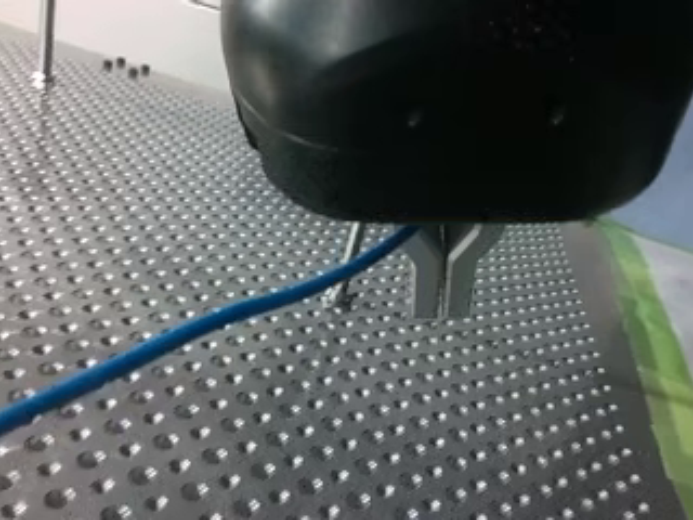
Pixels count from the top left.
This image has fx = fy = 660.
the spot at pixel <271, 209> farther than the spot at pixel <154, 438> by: 9.6 inches
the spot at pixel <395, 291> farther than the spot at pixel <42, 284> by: 3.6 inches
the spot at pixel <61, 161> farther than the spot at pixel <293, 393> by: 6.8 inches
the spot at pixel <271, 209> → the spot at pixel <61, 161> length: 5.9 inches
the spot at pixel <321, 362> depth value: 13.3 inches
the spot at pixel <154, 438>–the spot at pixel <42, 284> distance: 4.9 inches
